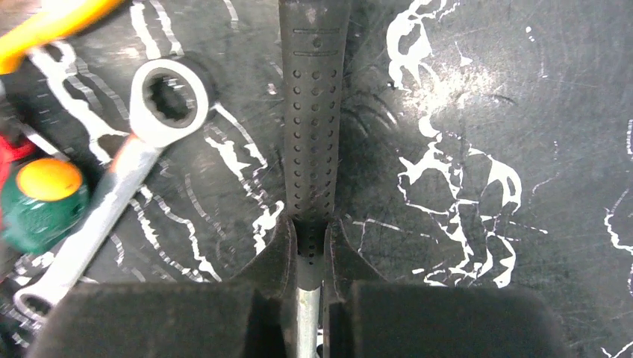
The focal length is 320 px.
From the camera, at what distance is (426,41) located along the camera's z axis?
0.121m

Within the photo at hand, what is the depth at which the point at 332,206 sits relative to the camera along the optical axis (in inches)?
5.30

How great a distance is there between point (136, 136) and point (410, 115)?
0.124 meters

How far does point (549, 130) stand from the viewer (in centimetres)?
13.1

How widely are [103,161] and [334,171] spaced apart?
0.411 ft

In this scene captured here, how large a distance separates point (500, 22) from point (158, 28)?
13.1cm

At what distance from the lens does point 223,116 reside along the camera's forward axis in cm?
14.6

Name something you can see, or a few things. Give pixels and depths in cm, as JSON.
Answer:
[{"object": "hammer", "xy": [313, 112], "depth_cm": 10.9}]

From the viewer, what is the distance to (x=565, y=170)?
5.45 inches

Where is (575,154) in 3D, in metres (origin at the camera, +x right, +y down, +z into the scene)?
(0.109, -0.012, 0.134)

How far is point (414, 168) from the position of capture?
0.147 m

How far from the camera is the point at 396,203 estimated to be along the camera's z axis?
0.517ft

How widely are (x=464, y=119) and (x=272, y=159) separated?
86 mm

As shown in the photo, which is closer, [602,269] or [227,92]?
[227,92]

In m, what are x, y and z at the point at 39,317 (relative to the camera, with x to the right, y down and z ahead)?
(-0.200, 0.097, 0.231)

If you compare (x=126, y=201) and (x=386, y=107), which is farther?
(x=126, y=201)

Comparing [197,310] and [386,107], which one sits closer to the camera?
[197,310]

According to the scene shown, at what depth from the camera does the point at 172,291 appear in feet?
0.109
